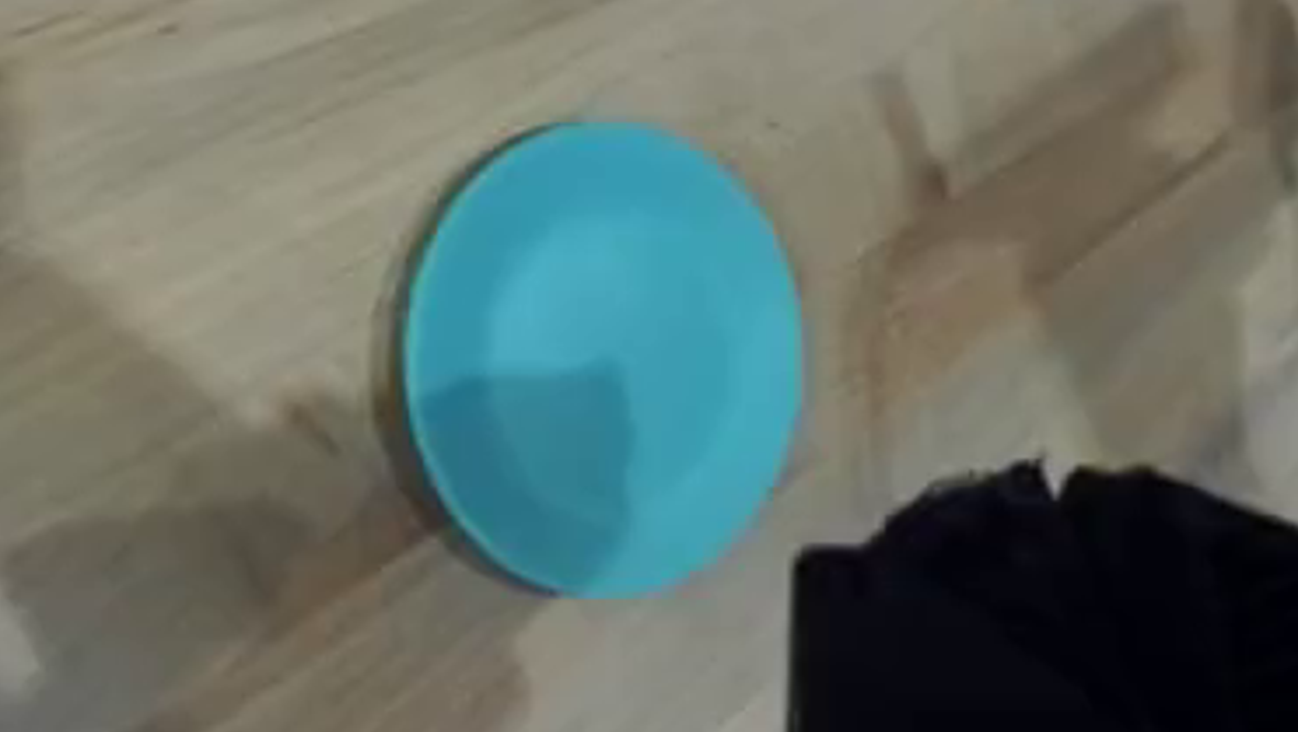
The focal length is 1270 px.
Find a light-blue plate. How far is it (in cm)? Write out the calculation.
Position in the image: (607, 316)
Edges: (603, 124), (603, 593)
Apparent span = 593 − 124 = 469 px
Physical span ≈ 11.4 cm
Distance from the camera = focal length × physical span ÷ apparent span = 1270 × 11.4 ÷ 469 = 30.9 cm
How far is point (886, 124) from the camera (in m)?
0.379
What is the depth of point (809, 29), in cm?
35.8
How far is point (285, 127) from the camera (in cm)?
26.4
